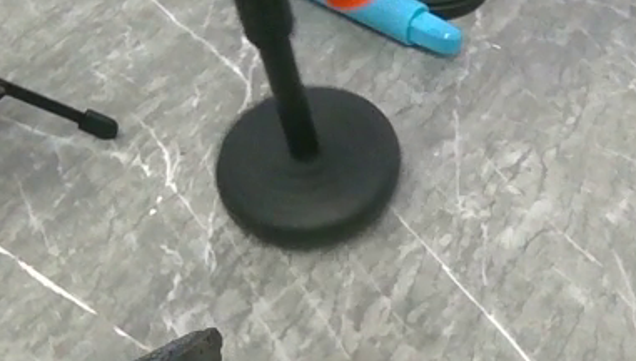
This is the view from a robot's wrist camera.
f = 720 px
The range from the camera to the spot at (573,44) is 55.2 cm.
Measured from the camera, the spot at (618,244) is 40.9 cm away.
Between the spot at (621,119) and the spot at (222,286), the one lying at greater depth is the spot at (621,119).
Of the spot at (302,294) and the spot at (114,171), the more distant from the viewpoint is the spot at (114,171).
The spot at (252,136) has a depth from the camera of 45.6 cm.
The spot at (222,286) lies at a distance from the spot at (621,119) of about 29.3 cm.
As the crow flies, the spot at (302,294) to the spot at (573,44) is 30.5 cm.
